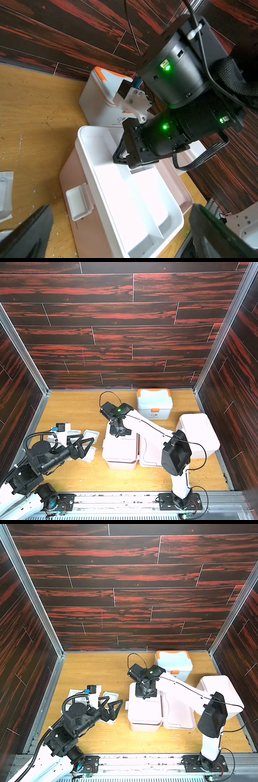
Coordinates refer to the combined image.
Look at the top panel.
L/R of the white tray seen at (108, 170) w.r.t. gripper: Left.
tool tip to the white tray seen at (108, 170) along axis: 0.15 m.
